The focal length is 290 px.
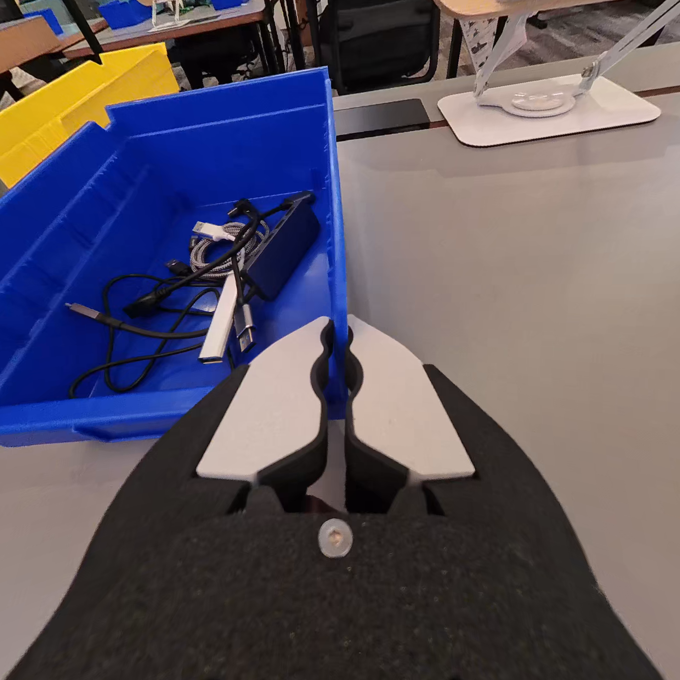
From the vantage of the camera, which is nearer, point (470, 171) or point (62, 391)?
point (62, 391)

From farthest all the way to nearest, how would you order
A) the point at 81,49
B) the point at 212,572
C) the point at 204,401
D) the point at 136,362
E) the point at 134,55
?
the point at 81,49, the point at 134,55, the point at 136,362, the point at 204,401, the point at 212,572

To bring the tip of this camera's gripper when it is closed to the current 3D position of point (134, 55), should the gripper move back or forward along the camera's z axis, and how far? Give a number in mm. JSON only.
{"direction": "forward", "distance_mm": 280}

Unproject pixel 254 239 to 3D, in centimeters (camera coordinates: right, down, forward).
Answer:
(-8.0, -9.5, 26.9)

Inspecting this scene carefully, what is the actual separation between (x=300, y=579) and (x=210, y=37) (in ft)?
8.742

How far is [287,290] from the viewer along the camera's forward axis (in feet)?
0.800

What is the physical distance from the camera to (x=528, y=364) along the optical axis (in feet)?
0.605

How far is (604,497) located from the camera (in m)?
0.141

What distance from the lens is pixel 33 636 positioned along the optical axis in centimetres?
13.9

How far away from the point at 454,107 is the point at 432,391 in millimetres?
489

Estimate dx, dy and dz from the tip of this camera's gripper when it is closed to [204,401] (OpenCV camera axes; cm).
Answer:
(-3.7, 2.7, -6.2)

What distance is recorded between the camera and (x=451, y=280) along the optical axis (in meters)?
0.231

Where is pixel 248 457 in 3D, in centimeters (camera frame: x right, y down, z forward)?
(-2.1, 2.7, 6.6)

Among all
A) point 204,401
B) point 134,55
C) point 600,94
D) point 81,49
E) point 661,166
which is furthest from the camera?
point 81,49

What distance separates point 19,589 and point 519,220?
0.426 m

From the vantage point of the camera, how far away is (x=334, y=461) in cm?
16.6

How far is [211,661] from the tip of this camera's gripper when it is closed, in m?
0.119

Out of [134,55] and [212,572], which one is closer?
[212,572]

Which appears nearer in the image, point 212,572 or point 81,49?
point 212,572

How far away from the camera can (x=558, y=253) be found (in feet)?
0.766

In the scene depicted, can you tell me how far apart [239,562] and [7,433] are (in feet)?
0.582

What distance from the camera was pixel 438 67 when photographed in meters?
2.588

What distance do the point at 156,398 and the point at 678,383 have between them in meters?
0.288

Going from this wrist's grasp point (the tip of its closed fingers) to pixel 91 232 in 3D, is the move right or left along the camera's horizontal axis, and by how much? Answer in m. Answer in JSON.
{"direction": "left", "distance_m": 0.199}

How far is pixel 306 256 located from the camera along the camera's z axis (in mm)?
265

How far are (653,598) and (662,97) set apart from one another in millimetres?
541

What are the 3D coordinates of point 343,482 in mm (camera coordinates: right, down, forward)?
(2, 80, 160)
